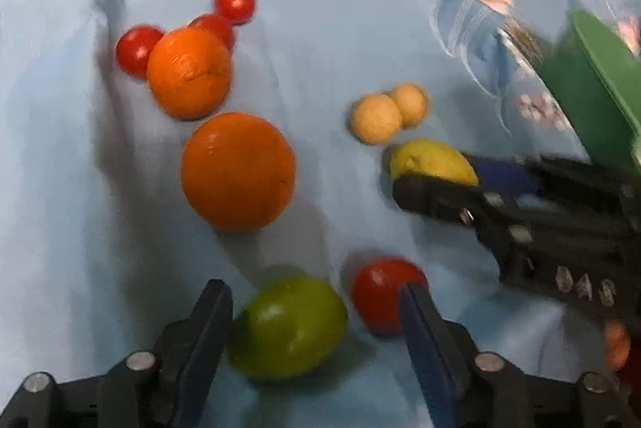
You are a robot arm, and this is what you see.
- Estimate the orange fruit at column 239, row 162's real width, not how big it looks in the image. No need to be exact. Reply in plain English.
- About 4 centimeters.
- In three-dimensional space, how far apart are the orange fruit at column 239, row 162 and the red tomato at column 375, row 290? No need to be exact. Reply in plain English.
- Best guess: 7 centimeters.
- Tell me the distance between the camera and the orange fruit at column 239, row 162. No need to be exact. Reply in plain English.
- About 13 centimeters.
- Pick the farther one: the red tomato at column 375, row 290 or the green fruit at column 290, row 328. Reply in plain English.
- That's the red tomato.
